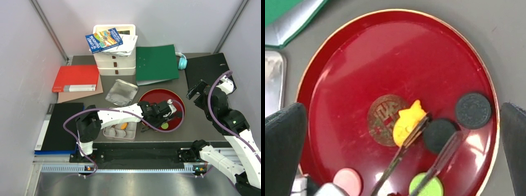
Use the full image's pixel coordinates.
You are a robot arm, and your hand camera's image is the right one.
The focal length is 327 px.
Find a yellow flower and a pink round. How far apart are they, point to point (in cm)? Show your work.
Yellow flower: pixel (409, 121), depth ≈ 42.2 cm
Pink round: pixel (347, 182), depth ≈ 45.3 cm
Gap in the image plane ≈ 12.5 cm
Depth gap = 45.3 - 42.2 = 3.1 cm
Distance = √(gap in the image plane² + depth gap²) = √(12.5² + 3.1²) = 12.9 cm
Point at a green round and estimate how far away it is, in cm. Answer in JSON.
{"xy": [427, 191], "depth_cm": 40.5}
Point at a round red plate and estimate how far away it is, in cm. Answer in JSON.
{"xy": [352, 71], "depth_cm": 48.4}
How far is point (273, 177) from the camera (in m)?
0.111
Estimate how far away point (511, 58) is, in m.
0.400
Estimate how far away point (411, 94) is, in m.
0.441
